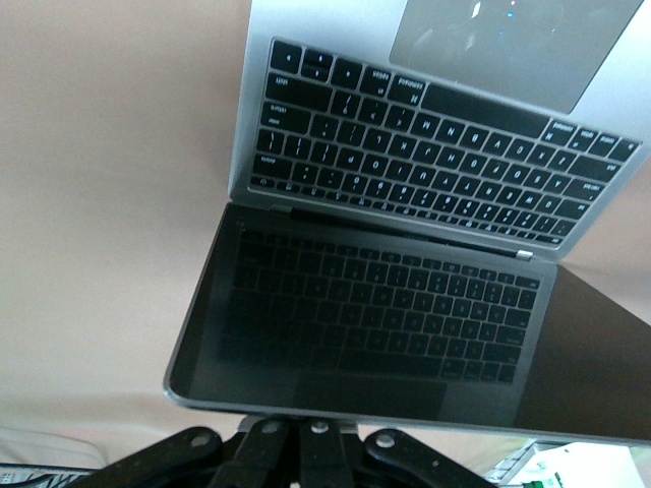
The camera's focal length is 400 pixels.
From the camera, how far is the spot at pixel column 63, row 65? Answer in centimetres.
23.4 centimetres.

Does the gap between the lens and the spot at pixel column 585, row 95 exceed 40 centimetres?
No.

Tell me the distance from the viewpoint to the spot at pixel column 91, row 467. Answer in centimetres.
56.0 centimetres.

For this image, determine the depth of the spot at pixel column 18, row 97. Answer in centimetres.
24.4 centimetres.

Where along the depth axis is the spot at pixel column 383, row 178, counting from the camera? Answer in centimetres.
29.3 centimetres.

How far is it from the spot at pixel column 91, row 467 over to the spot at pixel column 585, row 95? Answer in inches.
28.5 inches.

